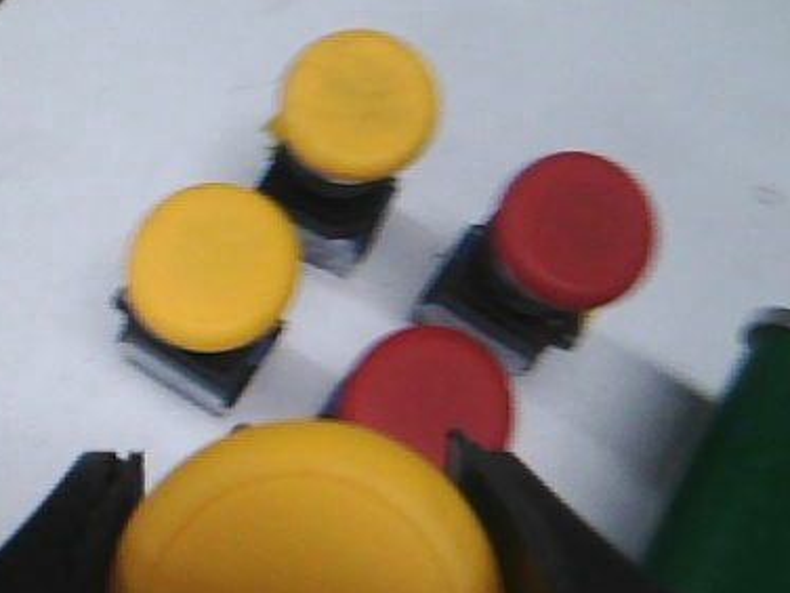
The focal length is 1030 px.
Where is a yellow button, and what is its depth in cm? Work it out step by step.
Location: (215, 255)
Opposite edges: (199, 349), (226, 185)
Size in the image = sqrt((226 - 199)^2 + (349 - 185)^2) = 166 px
Actual size: about 3.7 cm
Distance = focal length * actual size / size in the image = 1030 * 3.7 / 166 = 23.0 cm
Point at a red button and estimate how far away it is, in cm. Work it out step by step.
Location: (570, 230)
Opposite edges: (512, 187), (641, 274)
Size in the image = sqrt((641 - 512)^2 + (274 - 187)^2) = 156 px
Actual size: about 3.5 cm
Distance = focal length * actual size / size in the image = 1030 * 3.5 / 156 = 23.1 cm
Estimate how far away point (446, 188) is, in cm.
31.7
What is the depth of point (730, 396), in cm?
24.0
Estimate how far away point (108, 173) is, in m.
0.31
